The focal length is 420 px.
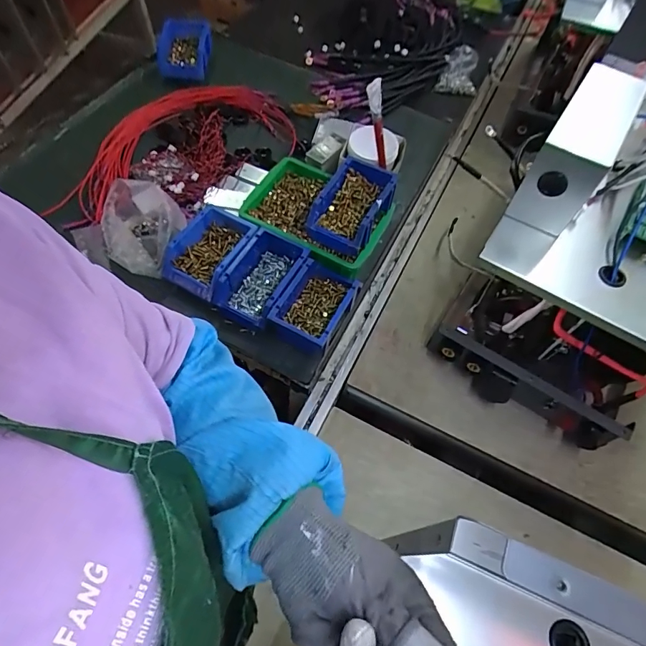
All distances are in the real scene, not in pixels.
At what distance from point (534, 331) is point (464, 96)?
2.517ft

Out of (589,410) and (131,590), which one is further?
(589,410)

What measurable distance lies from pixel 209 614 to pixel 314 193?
0.717m

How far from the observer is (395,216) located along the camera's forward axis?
89.8 centimetres

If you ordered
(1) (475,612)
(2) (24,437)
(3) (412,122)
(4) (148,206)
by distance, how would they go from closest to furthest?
(2) (24,437) → (1) (475,612) → (4) (148,206) → (3) (412,122)

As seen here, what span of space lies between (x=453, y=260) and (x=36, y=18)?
1.556 m

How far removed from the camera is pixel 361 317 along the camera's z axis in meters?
0.788

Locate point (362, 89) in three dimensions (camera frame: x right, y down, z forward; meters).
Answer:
(0.094, -0.560, 1.016)

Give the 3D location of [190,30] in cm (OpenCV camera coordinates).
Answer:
(-31.6, -69.6, 100.9)

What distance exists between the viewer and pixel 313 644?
25.5 centimetres

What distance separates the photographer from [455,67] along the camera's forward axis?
1158mm

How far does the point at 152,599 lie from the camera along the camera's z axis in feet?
0.705

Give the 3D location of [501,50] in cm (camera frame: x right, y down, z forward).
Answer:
(53.4, -81.4, 126.7)

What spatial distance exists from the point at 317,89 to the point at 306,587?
1.115 m

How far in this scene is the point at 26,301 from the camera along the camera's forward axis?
198mm

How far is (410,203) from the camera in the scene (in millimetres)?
926

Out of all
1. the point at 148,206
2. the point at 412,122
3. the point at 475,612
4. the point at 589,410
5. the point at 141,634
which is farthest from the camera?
the point at 412,122

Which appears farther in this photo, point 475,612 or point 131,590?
point 475,612

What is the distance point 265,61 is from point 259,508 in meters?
1.141

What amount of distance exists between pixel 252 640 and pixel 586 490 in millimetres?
534

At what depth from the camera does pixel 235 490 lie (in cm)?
30.2

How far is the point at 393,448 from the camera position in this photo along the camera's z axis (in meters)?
0.670

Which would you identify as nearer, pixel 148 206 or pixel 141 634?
pixel 141 634
